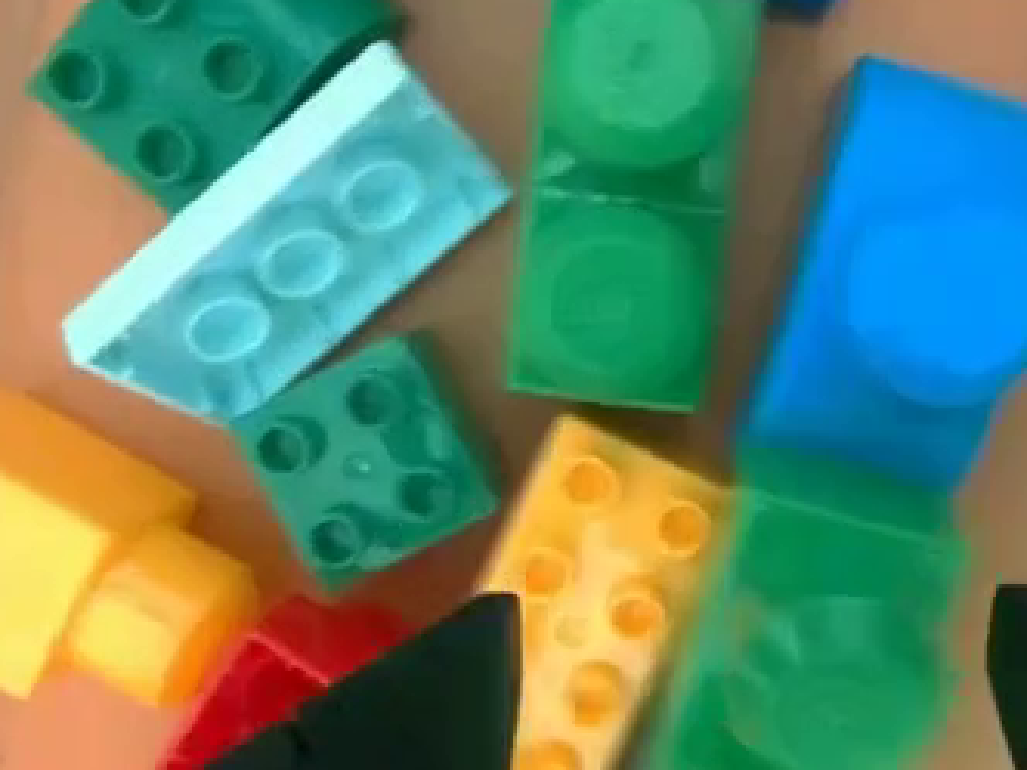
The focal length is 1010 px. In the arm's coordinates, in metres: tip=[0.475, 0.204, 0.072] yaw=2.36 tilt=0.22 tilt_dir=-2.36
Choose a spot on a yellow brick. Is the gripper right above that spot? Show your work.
Yellow brick: pixel (592, 607)
Spot straight below the gripper: (738, 582)
Gap right in the image ≈ -0.021 m
Gap up in the image ≈ -0.012 m
Image right, in the arm's axes = (cos(yaw), sin(yaw)) = (cos(2.36), sin(2.36)) = (-0.710, 0.704)
Image up, in the arm's axes = (-sin(yaw), cos(yaw)) = (-0.704, -0.710)
Move = gap right · image right + gap up · image up = -0.021 · (-0.710, 0.704) + (-0.012) · (-0.704, -0.710) = (0.023, -0.006) m
Target = tip + move = (0.475, 0.204) + (0.023, -0.006) = (0.498, 0.198) m
Distance to move = √(0.023² + (-0.006)²) = 0.024 m
Lined up (within 0.02 m)? 0.024 ≥ 0.02, so no
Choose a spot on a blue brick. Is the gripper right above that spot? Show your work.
Blue brick: pixel (914, 264)
Spot straight below the gripper: (738, 582)
Gap right in the image ≈ 0.019 m
Gap up in the image ≈ 0.039 m
Image right, in the arm's axes = (cos(yaw), sin(yaw)) = (cos(2.36), sin(2.36)) = (-0.710, 0.704)
Image up, in the arm's axes = (-sin(yaw), cos(yaw)) = (-0.704, -0.710)
Move = gap right · image right + gap up · image up = 0.019 · (-0.710, 0.704) + 0.039 · (-0.704, -0.710) = (-0.041, -0.014) m
Target = tip + move = (0.475, 0.204) + (-0.041, -0.014) = (0.434, 0.190) m
Distance to move = √((-0.041)² + (-0.014)²) = 0.043 m
Lined up (within 0.02 m)? 0.043 ≥ 0.02, so no
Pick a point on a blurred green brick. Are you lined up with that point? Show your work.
Blurred green brick: pixel (790, 697)
Spot straight below the gripper: (738, 582)
Gap right in the image ≈ 0.005 m
Gap up in the image ≈ -0.012 m
Image right, in the arm's axes = (cos(yaw), sin(yaw)) = (cos(2.36), sin(2.36)) = (-0.710, 0.704)
Image up, in the arm's axes = (-sin(yaw), cos(yaw)) = (-0.704, -0.710)
Move = gap right · image right + gap up · image up = 0.005 · (-0.710, 0.704) + (-0.012) · (-0.704, -0.710) = (0.005, 0.012) m
Target = tip + move = (0.475, 0.204) + (0.005, 0.012) = (0.480, 0.216) m
Distance to move = √(0.005² + 0.012²) = 0.013 m
Lined up (within 0.02 m)? 0.013 < 0.02, so yes
